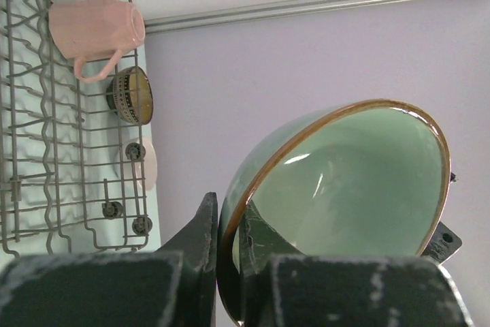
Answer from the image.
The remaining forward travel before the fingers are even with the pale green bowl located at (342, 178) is 2.1 centimetres.
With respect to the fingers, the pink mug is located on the left.
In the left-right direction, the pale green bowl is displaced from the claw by 6.6 centimetres to the right.
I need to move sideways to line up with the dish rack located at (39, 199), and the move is 24.6 centimetres to the left.
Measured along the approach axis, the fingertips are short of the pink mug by 32.0 centimetres.
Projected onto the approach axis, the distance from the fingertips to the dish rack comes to 12.0 centimetres.
